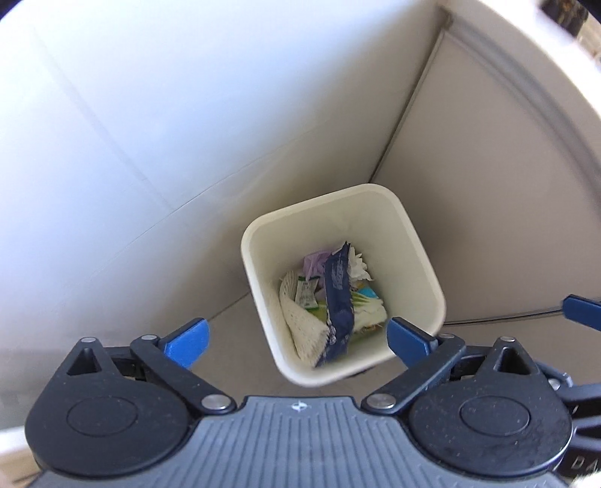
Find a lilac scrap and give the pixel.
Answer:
(314,263)

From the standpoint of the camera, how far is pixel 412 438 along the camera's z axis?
0.047 m

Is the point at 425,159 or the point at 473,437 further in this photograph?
the point at 425,159

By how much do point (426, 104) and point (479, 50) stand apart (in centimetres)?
10.9

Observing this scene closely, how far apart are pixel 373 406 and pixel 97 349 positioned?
3.51 inches

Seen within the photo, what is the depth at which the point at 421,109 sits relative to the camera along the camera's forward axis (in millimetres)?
277

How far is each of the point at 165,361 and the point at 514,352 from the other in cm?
11.9

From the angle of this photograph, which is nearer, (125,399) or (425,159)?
(125,399)

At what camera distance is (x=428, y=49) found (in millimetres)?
211

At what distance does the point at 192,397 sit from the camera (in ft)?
0.199

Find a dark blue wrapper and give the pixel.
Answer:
(338, 300)

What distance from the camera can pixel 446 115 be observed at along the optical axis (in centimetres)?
25.1

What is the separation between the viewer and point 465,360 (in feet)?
0.256

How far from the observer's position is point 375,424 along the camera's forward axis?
0.172 feet

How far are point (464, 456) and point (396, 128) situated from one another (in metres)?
0.379

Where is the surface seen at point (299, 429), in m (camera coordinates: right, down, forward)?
(0.000, 0.039, 0.052)

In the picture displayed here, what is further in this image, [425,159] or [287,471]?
[425,159]

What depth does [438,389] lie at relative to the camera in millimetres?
61

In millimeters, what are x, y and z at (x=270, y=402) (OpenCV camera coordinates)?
(-7, 37, 61)
